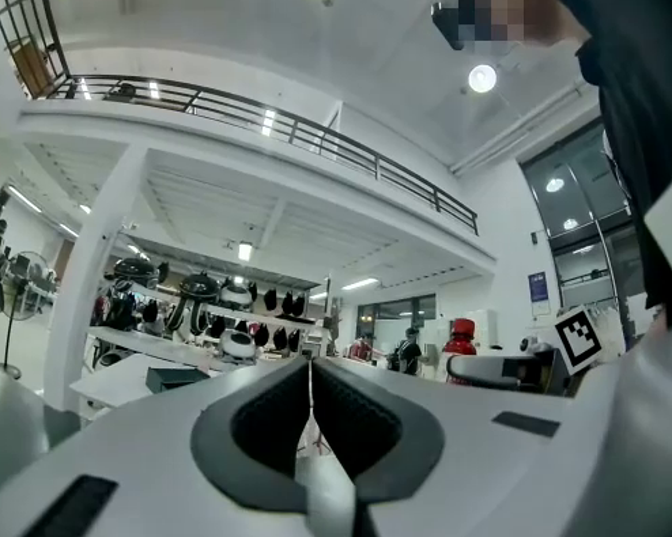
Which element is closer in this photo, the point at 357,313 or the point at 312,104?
the point at 312,104

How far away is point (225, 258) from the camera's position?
61.15 inches

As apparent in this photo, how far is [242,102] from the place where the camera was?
6.746 feet

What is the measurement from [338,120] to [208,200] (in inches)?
100.34

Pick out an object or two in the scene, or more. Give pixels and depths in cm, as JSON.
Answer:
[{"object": "bottle", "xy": [463, 335], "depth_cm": 24.7}]

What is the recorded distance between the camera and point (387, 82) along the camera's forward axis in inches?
112.13

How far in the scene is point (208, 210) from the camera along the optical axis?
277.8 cm

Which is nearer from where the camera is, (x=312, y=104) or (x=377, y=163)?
(x=377, y=163)

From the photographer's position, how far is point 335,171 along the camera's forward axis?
6.636ft

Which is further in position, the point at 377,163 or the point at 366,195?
the point at 377,163

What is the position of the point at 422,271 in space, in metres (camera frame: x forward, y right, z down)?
(4.525, 1.945, 0.072)

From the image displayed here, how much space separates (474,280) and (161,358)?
4912 millimetres

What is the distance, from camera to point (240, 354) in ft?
4.76

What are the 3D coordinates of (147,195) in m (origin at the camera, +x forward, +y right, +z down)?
(2.171, -2.729, -1.062)

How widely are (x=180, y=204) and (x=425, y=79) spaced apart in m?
4.78

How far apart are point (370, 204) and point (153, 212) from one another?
331.9 centimetres

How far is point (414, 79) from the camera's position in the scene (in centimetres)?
278.0

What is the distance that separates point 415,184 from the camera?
3.09 m
